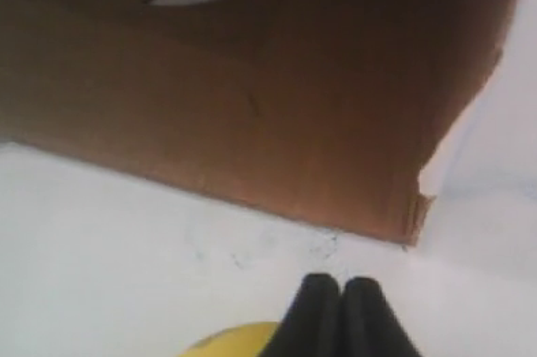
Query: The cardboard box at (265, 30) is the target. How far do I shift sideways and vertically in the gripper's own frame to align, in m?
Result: Go 0.023 m to the left and 0.031 m up.
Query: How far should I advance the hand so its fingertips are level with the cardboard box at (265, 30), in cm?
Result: Around 12.5 cm to go.
